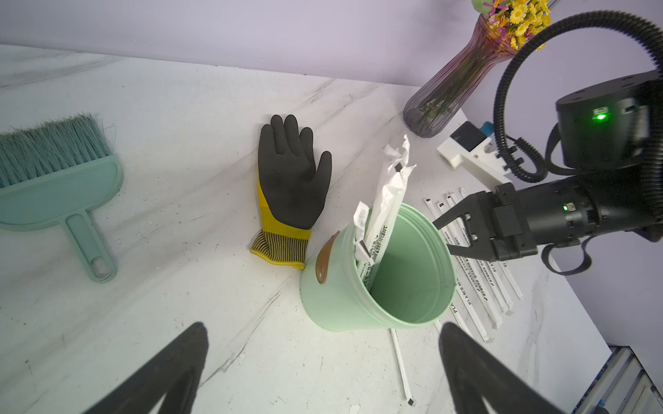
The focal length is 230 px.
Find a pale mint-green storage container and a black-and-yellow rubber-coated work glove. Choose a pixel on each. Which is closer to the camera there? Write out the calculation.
Pale mint-green storage container: pixel (424, 295), depth ≈ 22.7 cm
Black-and-yellow rubber-coated work glove: pixel (293, 187), depth ≈ 35.2 cm
Depths: 22.7 < 35.2
Answer: pale mint-green storage container
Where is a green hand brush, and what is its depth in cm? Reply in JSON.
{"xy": [60, 170], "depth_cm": 26.0}
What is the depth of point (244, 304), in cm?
28.0
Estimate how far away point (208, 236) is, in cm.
29.6
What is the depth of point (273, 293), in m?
0.297
